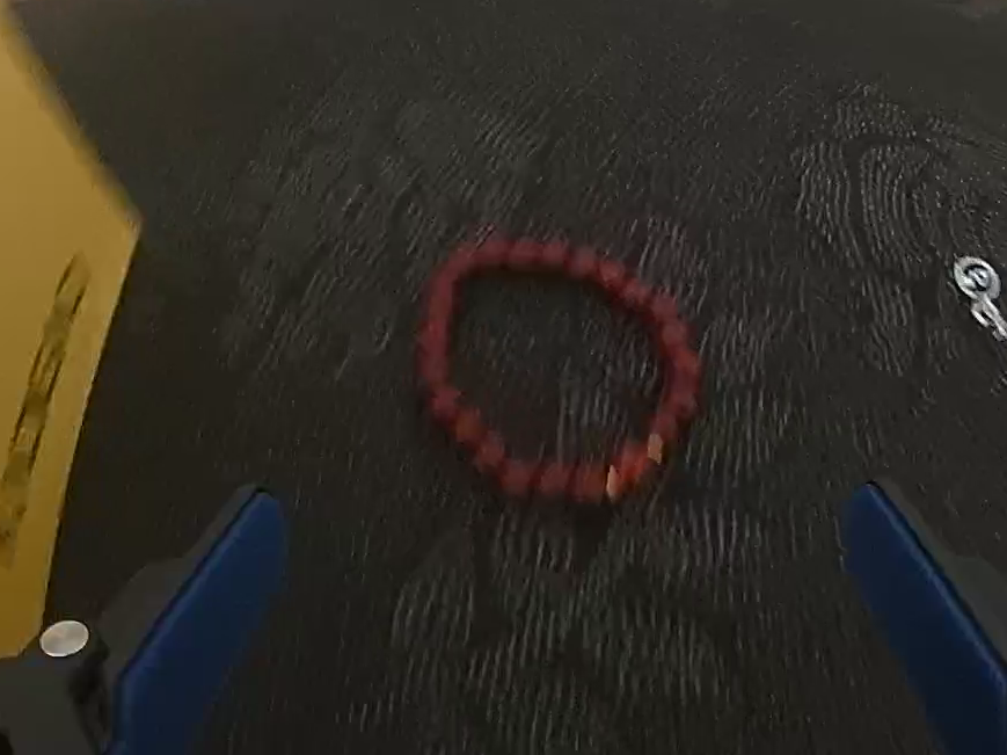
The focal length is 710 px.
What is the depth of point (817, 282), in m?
0.171
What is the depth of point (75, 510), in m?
0.140
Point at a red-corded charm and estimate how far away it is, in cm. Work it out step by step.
Location: (552, 479)
Endpoints: (416, 355), (699, 386)
Apparent span = sqrt((699 - 416)^2 + (386 - 355)^2) = 285 px
True span ≈ 6.3 cm
Depth = focal length * true span / apparent span = 710 * 6.3 / 285 = 15.7 cm
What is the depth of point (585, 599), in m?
0.133
